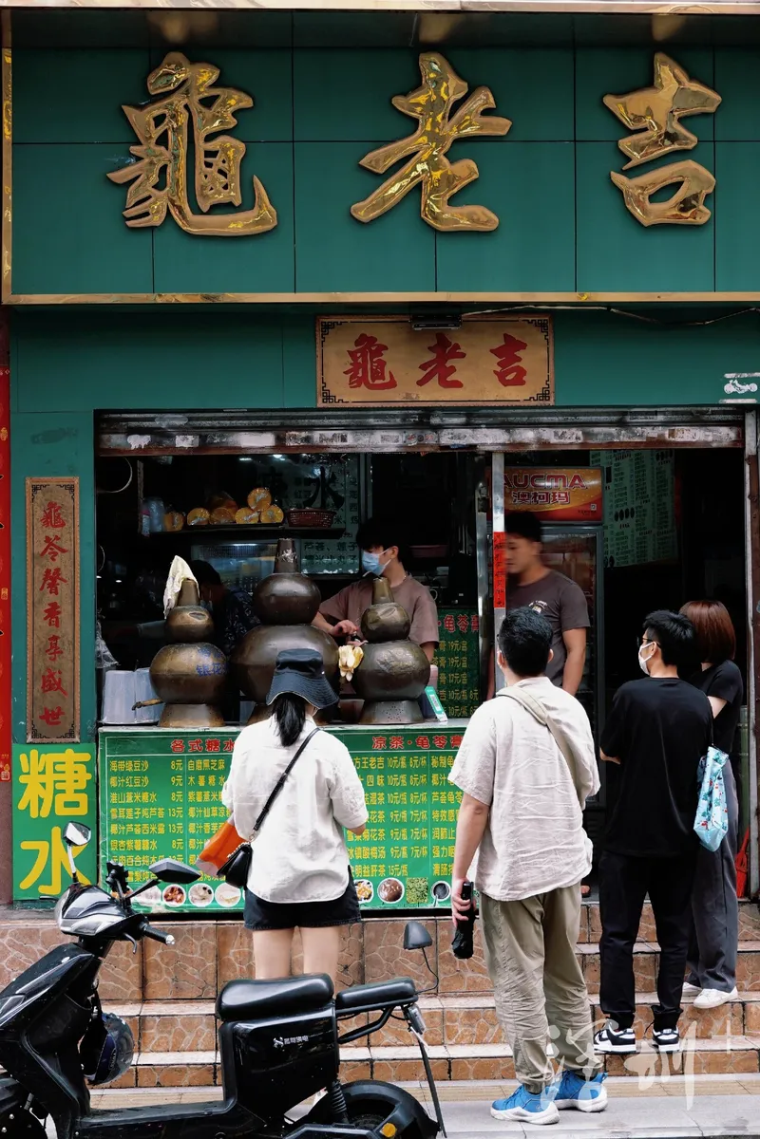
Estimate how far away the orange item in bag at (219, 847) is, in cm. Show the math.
Edge pixels: (235, 828), (201, 871)
Physical size ≈ 26.6 cm
Size in pixels = √((235 − 201)² + (871 − 828)²) = 55 px
Focal length ≈ 1320 px
Depth = focal length × physical size / size in pixels = 1320 × 26.6 / 55 = 638.4 cm
